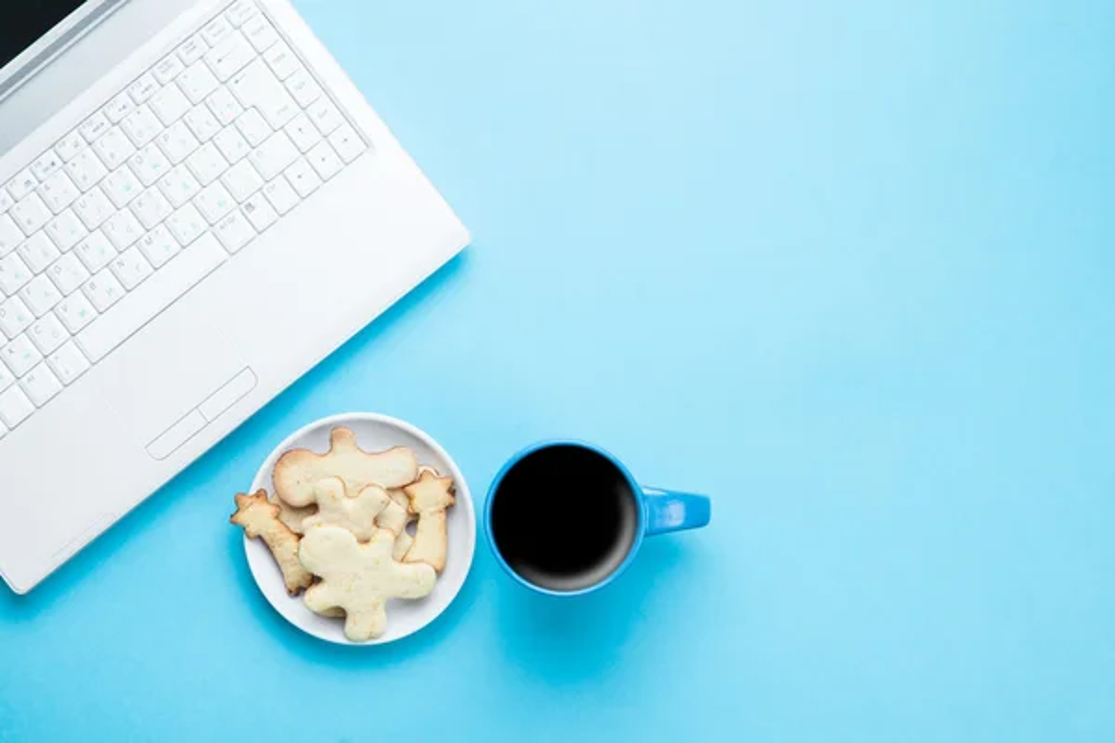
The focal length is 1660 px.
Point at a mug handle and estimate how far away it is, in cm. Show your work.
Pixel: (675, 511)
Endpoints: (647, 511), (710, 511)
Size in the image = 710 - 647 = 63 px
True size ~ 3.0 cm
Distance from the camera = focal length * true size / size in the image = 1660 * 3.0 / 63 = 79.0 cm
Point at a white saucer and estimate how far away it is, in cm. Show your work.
Pixel: (394, 608)
Endpoints: (348, 643), (394, 418)
Size in the image = sqrt((394 - 348)**2 + (643 - 418)**2) = 230 px
True size ~ 11.5 cm
Distance from the camera = focal length * true size / size in the image = 1660 * 11.5 / 230 = 83.0 cm
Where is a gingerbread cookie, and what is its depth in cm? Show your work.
Pixel: (341, 467)
Endpoints: (272, 476), (417, 461)
Size in the image = sqrt((417 - 272)**2 + (476 - 461)**2) = 146 px
True size ~ 7.2 cm
Distance from the camera = focal length * true size / size in the image = 1660 * 7.2 / 146 = 81.9 cm
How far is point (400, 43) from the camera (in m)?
0.87
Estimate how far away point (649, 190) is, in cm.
86.8
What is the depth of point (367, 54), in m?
0.87
